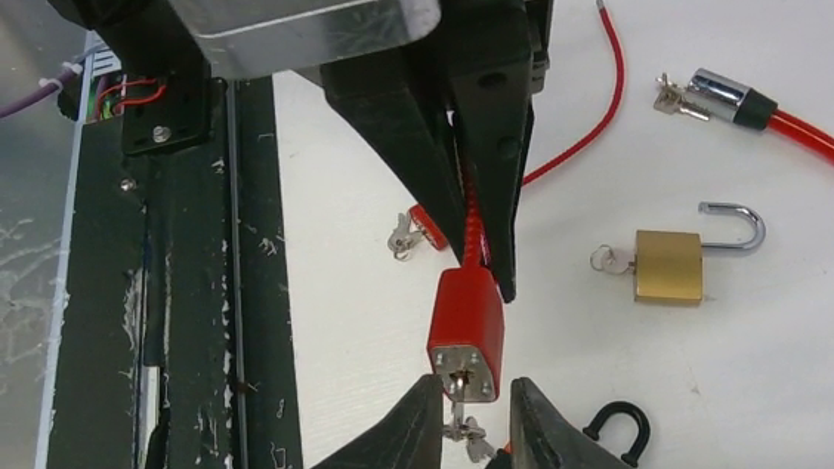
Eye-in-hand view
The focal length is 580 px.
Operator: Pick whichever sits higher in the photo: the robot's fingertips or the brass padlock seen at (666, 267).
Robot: the brass padlock seen at (666, 267)
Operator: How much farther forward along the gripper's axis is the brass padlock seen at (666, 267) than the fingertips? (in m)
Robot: approximately 0.173 metres
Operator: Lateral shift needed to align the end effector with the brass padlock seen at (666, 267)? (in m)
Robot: 0.116 metres to the right
